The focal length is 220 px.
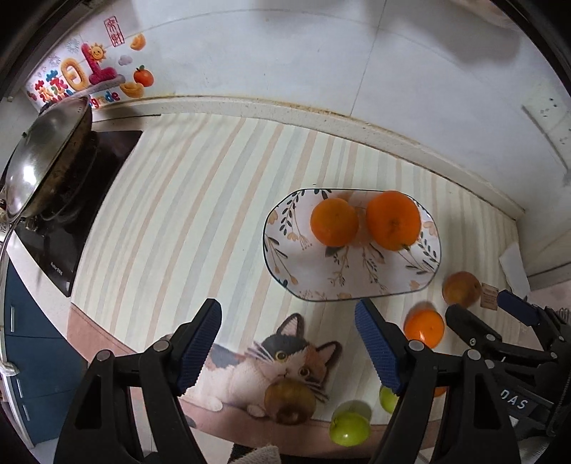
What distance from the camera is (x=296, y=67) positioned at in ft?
0.869

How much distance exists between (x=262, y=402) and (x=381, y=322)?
0.839 ft

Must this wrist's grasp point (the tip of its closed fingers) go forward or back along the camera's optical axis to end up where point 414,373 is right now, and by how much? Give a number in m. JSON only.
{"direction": "back", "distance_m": 0.075}

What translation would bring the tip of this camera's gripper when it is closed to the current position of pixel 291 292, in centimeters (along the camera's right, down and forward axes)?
(0.6, 2.7, 13.2)

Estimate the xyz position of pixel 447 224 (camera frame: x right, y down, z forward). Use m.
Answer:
(0.303, -0.033, 0.333)

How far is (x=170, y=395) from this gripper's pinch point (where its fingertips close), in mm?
91

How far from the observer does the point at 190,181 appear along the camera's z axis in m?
0.340

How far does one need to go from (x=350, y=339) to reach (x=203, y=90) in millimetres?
512

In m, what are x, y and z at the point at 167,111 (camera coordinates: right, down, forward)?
(-0.279, -0.305, 0.389)

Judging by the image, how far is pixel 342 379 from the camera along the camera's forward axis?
25.6cm

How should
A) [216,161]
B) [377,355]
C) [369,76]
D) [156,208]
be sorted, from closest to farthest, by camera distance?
[377,355]
[369,76]
[156,208]
[216,161]

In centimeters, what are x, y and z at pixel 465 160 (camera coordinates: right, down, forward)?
(36.2, -16.6, 31.2)

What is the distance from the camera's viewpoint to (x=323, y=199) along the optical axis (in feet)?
1.026

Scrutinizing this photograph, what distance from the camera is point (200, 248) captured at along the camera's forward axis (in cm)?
30.7

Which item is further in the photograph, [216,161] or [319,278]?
[216,161]

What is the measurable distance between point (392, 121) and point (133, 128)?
57.3 centimetres

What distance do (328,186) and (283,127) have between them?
15.2cm

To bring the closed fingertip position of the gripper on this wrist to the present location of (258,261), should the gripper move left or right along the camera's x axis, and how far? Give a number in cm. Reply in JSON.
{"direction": "left", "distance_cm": 4.0}

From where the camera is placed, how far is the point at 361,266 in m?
0.299

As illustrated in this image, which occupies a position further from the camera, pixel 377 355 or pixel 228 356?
pixel 228 356

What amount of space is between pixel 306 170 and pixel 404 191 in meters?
0.182

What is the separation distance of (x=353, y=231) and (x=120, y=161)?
48.4 cm

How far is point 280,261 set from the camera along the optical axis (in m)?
0.288

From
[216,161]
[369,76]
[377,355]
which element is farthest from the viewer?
[216,161]

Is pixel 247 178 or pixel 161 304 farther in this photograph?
pixel 247 178

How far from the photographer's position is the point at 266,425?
23.1 centimetres

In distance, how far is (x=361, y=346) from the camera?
10.69 inches
